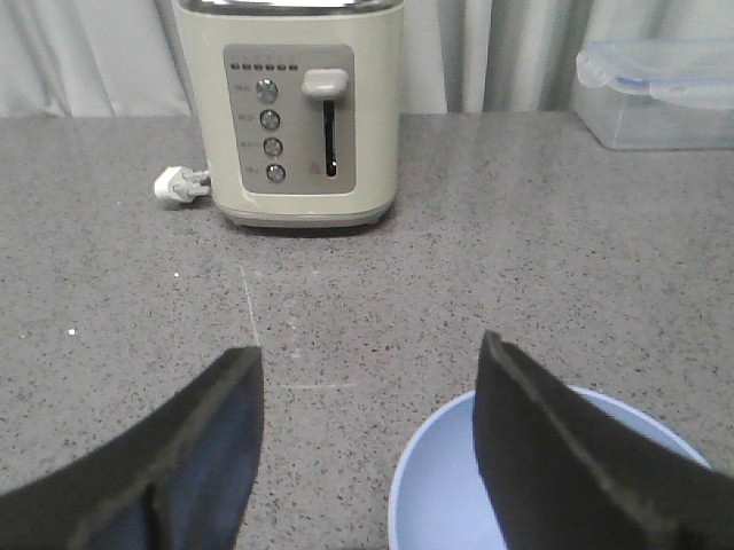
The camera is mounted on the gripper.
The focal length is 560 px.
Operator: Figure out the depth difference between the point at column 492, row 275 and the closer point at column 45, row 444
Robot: ~11 centimetres.
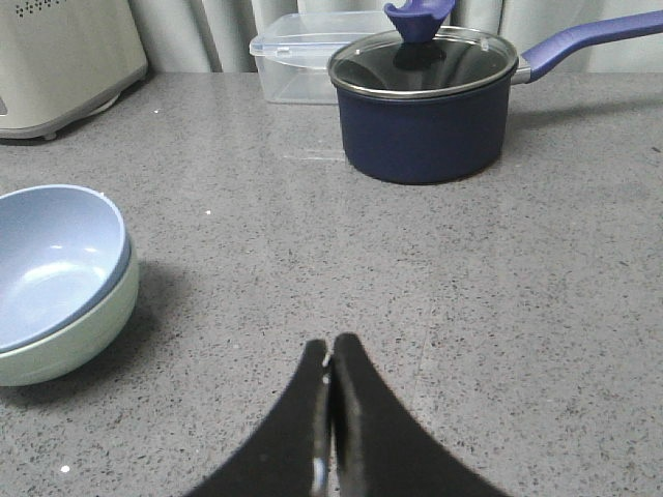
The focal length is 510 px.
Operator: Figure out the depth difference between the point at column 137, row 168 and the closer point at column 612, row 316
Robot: ~23 centimetres.
